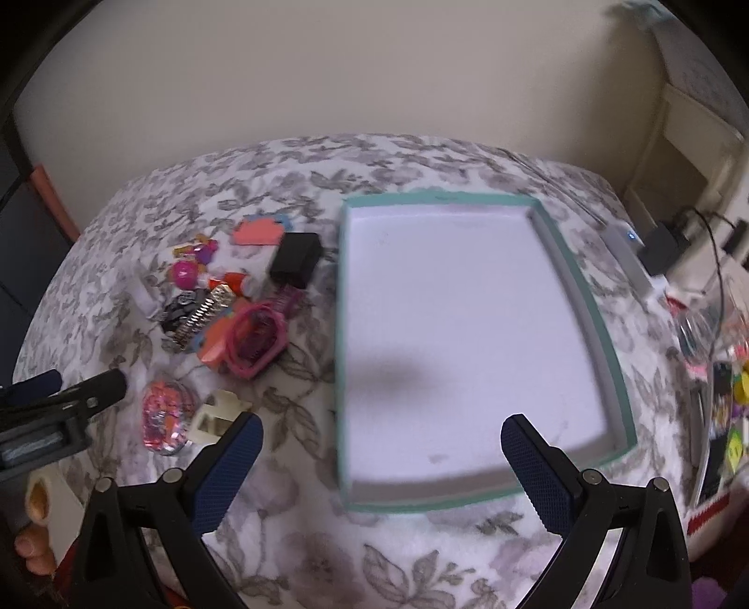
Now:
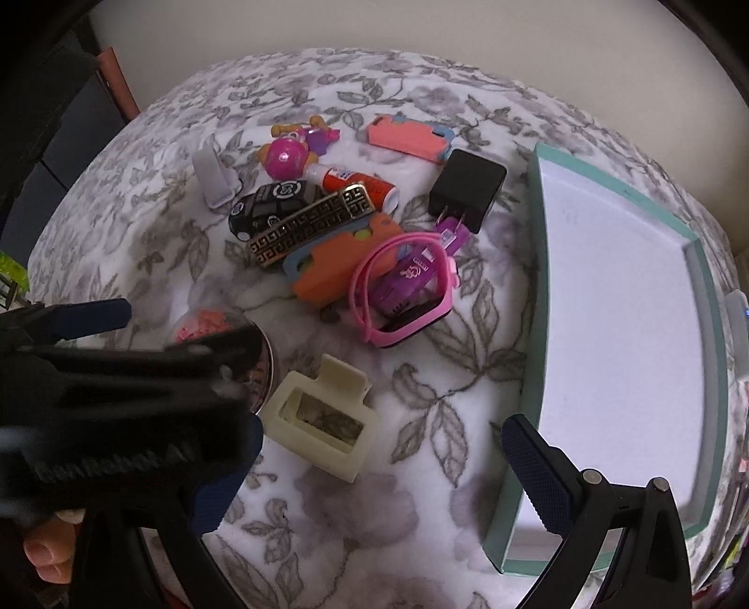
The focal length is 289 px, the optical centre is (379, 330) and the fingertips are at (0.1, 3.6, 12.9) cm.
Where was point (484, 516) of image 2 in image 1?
[336, 477]
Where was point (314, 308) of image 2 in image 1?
[214, 367]
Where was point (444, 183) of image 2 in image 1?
[277, 263]
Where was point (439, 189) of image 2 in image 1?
[274, 268]
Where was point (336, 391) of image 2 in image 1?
[227, 411]
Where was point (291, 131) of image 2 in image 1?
[184, 252]
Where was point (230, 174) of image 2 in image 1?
[155, 291]
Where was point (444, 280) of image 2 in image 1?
[277, 329]
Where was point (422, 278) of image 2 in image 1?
[269, 331]
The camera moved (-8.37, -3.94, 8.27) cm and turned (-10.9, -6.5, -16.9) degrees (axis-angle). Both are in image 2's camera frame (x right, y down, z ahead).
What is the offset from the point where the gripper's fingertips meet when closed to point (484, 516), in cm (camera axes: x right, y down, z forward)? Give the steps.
Same point in image 1: (336, 477)
Lens distortion: too large to triangulate
Depth ≈ 12.5 cm
Right of the camera ≈ 5.7 cm
Down from the camera ≈ 10.1 cm
From the fingertips = (right, down, depth) − fingertips = (5.7, 10.1, 12.5) − (0.1, 3.6, 12.9) = (5.6, 6.5, -0.4) cm
Between the fingers? no
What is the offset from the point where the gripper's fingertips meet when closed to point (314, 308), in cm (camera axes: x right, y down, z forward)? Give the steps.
Same point in image 1: (214, 367)
Lens distortion: too large to triangulate
Depth ≈ 15.7 cm
Right of the camera = (x − centre x) × depth ÷ focal length = (314 − 379) × 15.7 ÷ 289 = -3.5 cm
Down from the camera = (y − centre y) × depth ÷ focal length = (308 − 330) × 15.7 ÷ 289 = -1.2 cm
From the fingertips = (right, down, depth) − fingertips = (-3.5, -1.2, 15.7) − (0.1, 3.6, 12.9) = (-3.6, -4.8, 2.8) cm
Between the fingers? no
